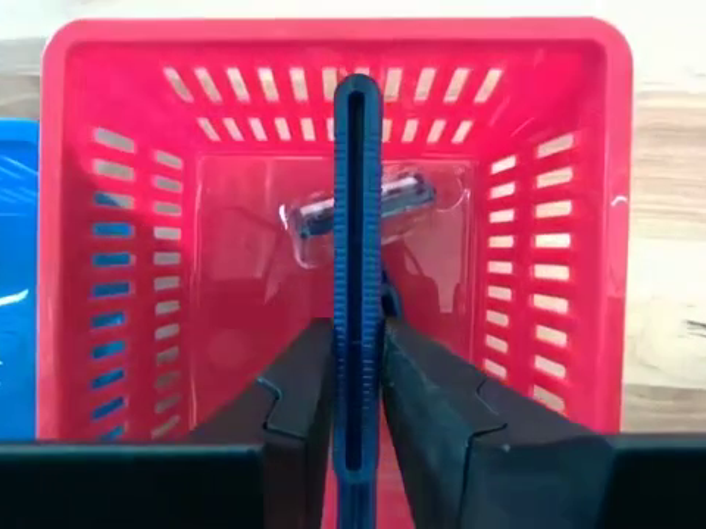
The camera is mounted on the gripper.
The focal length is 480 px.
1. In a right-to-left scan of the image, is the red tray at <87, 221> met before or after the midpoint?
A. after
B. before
A
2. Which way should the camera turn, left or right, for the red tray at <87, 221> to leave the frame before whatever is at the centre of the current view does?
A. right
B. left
A
